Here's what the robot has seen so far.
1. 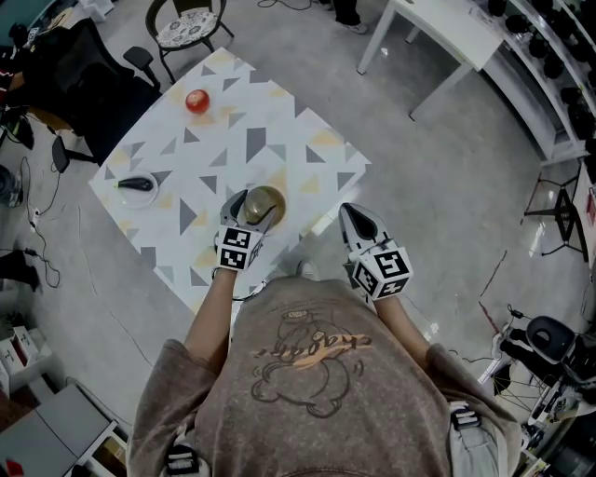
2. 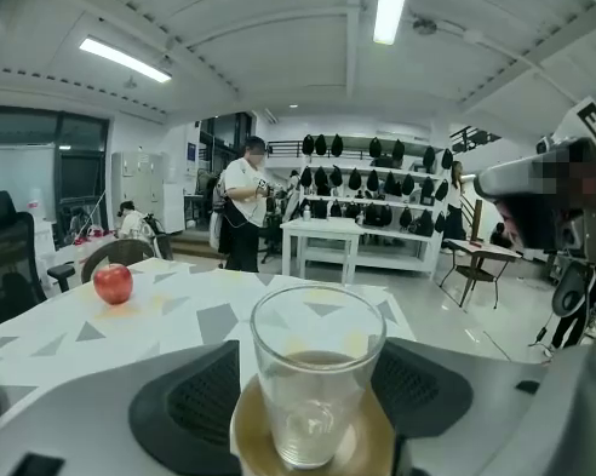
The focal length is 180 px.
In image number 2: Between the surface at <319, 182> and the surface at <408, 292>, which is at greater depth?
surface at <319, 182>
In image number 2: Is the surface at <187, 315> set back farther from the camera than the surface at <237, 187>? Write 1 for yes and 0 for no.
0
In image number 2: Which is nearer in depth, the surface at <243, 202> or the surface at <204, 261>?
surface at <243, 202>
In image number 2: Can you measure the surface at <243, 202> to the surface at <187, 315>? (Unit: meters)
1.42
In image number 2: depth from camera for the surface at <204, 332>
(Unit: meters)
0.23
